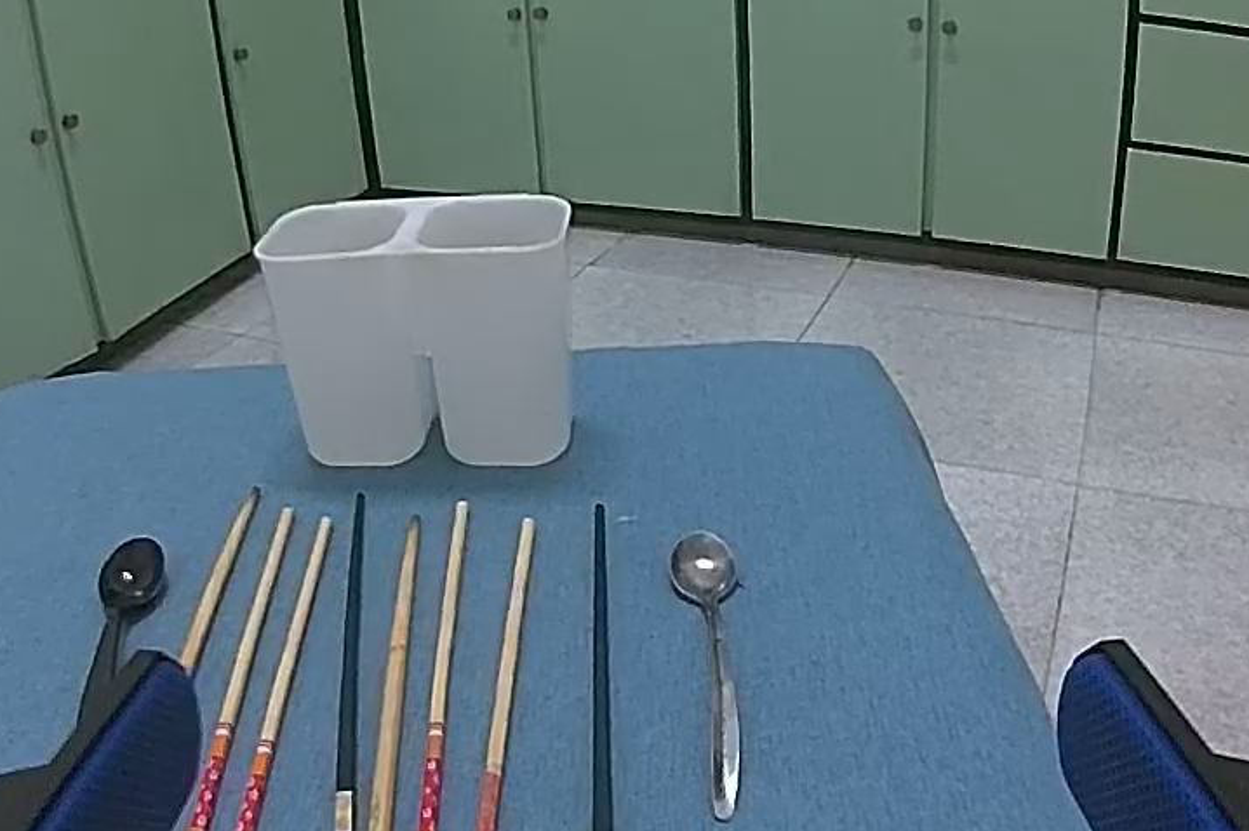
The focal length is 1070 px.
breadth of the white two-compartment utensil holder near (411, 313):
0.142 m
the metal spoon near (700, 572) camera range:
0.443 m
